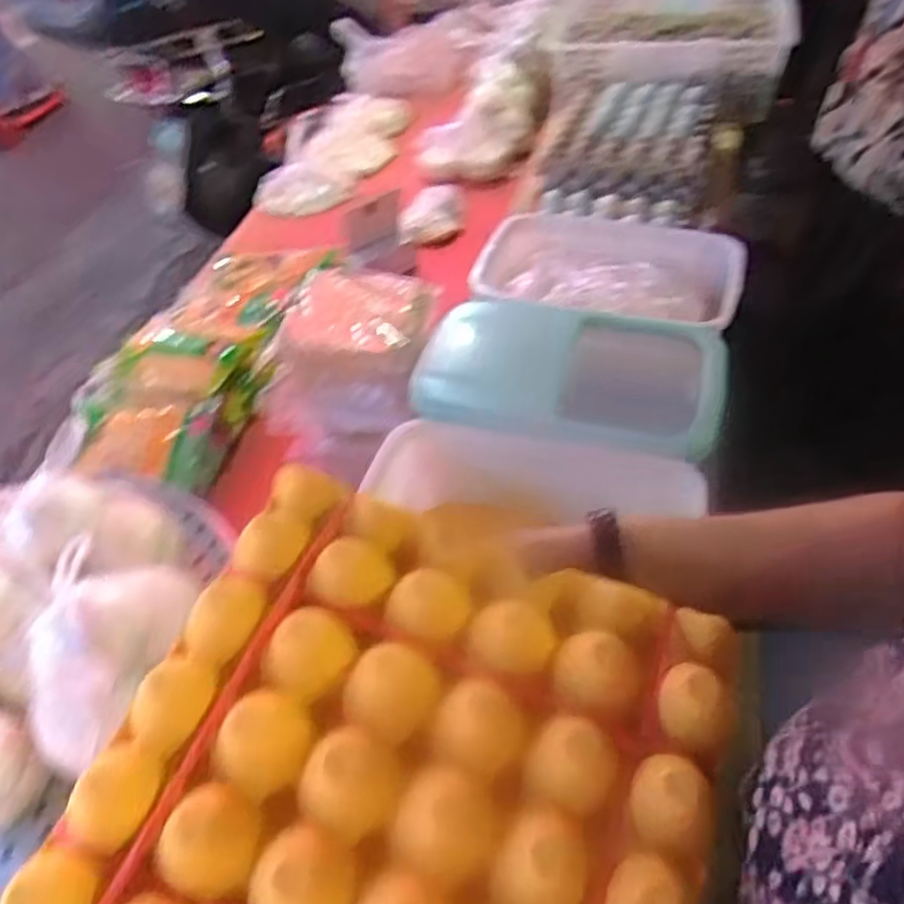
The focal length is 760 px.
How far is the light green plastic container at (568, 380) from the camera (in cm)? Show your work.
Edge pixels: (422, 351), (727, 400)
Real size ≈ 35.7 cm
Size in the image = √((727 − 422)² + (400 − 351)²) = 309 px
Distance from the camera = focal length × real size ÷ size in the image = 760 × 35.7 ÷ 309 = 87.8 cm
